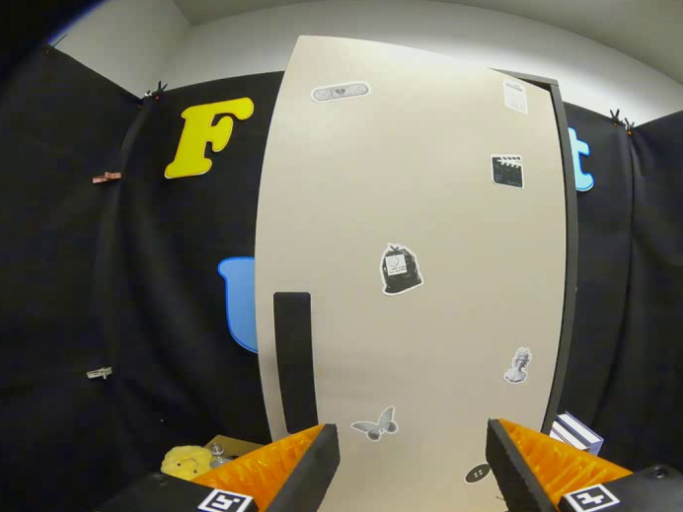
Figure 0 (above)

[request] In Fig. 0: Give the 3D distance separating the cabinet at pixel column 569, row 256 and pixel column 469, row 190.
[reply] approx. 15 cm
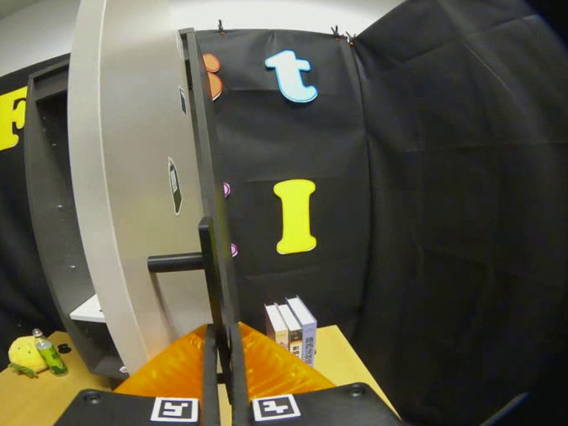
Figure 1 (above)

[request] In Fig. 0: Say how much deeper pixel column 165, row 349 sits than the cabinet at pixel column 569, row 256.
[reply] approx. 53 cm
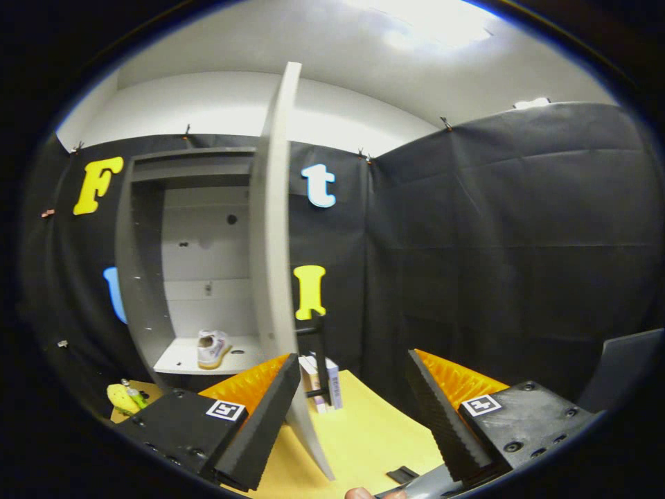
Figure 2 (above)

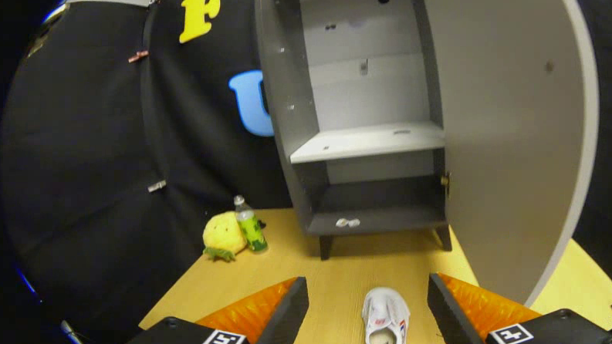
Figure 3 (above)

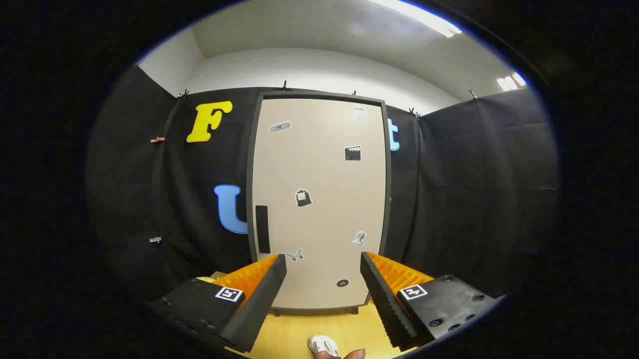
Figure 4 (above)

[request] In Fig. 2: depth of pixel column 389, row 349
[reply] approx. 93 cm
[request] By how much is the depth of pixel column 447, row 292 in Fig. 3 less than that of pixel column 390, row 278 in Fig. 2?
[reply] 88 cm
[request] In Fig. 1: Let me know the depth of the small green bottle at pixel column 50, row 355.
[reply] approx. 45 cm
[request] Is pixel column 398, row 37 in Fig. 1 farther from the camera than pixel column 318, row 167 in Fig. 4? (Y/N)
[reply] Y
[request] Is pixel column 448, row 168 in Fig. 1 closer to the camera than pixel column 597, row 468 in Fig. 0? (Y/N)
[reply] N
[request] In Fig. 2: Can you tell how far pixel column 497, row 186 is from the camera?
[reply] approx. 59 cm
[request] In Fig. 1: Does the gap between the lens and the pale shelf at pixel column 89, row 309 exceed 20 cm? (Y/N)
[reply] Y
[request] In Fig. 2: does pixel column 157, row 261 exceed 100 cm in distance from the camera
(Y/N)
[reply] N
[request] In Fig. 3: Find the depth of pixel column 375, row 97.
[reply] approx. 71 cm
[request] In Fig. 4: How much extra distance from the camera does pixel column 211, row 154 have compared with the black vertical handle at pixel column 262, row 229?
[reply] approx. 33 cm
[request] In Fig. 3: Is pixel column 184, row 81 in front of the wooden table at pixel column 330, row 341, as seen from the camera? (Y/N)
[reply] N
